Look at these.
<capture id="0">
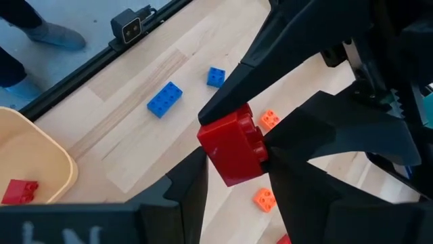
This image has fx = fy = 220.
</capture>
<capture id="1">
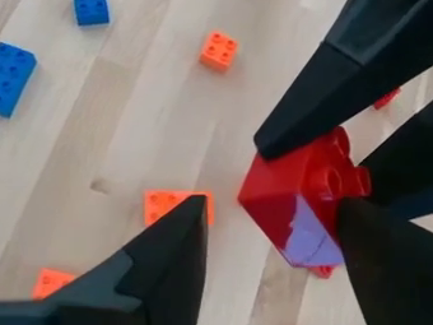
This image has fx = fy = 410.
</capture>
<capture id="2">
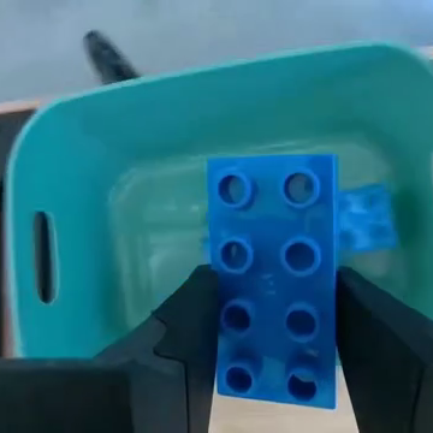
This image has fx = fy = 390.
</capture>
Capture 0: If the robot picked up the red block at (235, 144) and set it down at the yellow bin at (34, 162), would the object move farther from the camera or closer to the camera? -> Farther
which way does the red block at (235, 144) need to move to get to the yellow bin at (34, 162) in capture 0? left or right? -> Left
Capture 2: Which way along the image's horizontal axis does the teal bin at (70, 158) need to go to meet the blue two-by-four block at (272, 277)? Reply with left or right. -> Right
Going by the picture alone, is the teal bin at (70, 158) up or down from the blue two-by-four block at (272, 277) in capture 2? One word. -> Up
